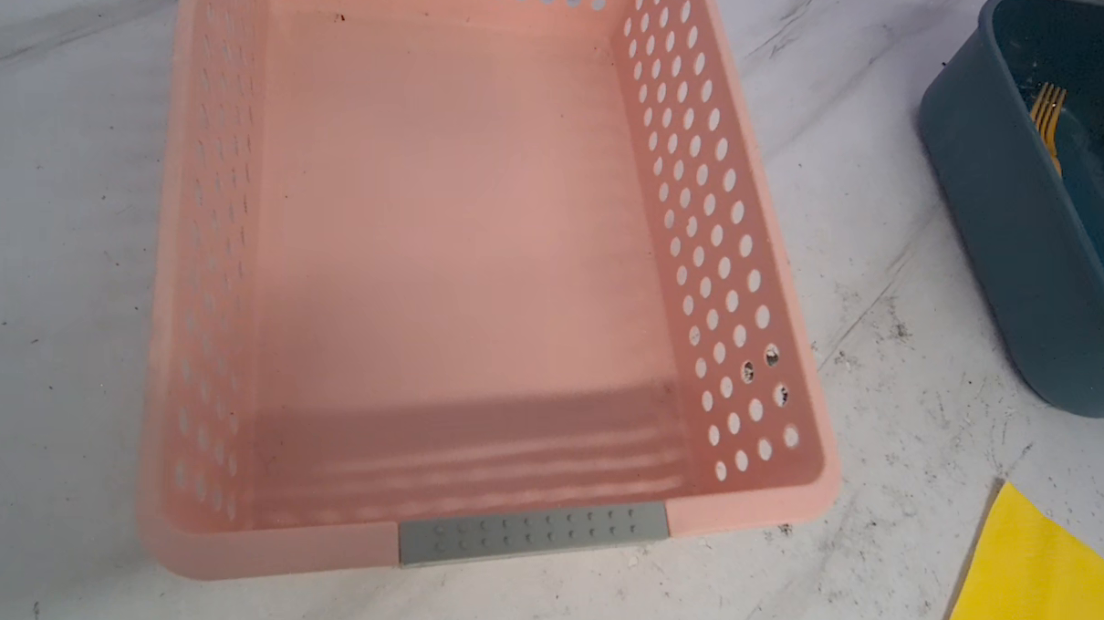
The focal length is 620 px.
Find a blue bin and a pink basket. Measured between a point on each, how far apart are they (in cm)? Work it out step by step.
Blue bin: at (1070, 305), depth ≈ 30.7 cm
Pink basket: at (480, 335), depth ≈ 28.3 cm
Difference in the image plane ≈ 29.4 cm
Depth difference = 30.7 − 28.3 = 2.4 cm
Distance = √(difference in the image plane² + depth difference²) = √(29.4² + 2.4²) = 29.5 cm
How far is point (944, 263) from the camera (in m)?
0.366
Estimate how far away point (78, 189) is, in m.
0.269
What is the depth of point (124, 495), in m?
0.232
